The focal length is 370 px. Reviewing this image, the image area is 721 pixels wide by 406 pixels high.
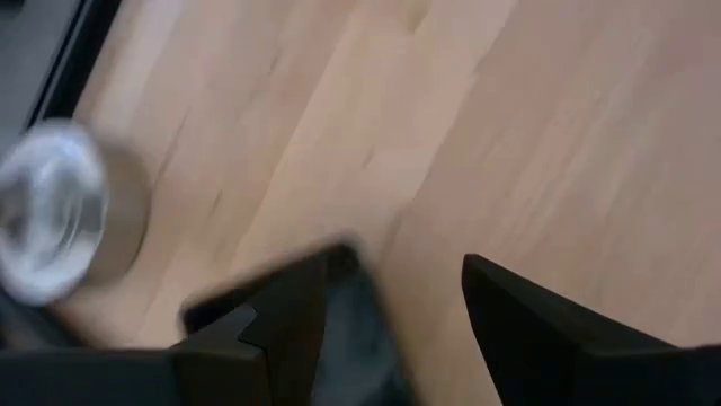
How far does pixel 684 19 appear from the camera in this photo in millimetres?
181

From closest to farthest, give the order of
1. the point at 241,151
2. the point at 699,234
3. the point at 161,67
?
the point at 699,234 < the point at 241,151 < the point at 161,67

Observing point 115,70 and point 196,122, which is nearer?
point 196,122

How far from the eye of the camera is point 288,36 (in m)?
0.24

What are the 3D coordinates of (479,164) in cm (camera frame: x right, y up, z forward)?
(6.5, 2.4, 20.5)

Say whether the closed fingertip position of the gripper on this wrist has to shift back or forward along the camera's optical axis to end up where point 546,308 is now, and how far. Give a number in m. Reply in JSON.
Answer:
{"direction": "back", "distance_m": 0.041}

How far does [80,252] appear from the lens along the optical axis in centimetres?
24.6

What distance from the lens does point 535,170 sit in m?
0.20

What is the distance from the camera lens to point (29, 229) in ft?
0.79

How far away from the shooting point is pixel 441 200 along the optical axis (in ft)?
0.69

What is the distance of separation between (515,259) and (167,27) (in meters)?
0.29

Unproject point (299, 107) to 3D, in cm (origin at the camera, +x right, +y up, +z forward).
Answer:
(-4.2, 6.5, 23.9)

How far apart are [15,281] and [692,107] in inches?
16.61

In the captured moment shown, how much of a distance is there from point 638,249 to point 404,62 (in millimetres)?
161

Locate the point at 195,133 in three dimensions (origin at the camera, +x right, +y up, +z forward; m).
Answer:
(-0.120, 0.052, 0.260)

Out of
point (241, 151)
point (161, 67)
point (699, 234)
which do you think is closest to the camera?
point (699, 234)

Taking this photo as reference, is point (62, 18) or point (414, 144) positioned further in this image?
point (62, 18)

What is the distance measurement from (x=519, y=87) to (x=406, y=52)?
2.75 inches

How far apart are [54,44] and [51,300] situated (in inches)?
8.04

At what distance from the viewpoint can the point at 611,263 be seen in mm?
183

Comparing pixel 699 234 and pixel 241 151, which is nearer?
pixel 699 234

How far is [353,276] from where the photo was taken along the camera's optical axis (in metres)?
0.22

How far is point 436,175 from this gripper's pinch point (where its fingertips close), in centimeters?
11.3

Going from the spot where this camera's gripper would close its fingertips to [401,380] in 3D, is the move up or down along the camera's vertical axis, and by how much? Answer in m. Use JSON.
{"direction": "down", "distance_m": 0.080}

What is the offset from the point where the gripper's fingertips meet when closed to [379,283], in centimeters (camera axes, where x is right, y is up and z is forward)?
(-0.1, -2.6, 10.6)

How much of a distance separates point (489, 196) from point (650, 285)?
0.09 metres

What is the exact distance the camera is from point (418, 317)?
208mm
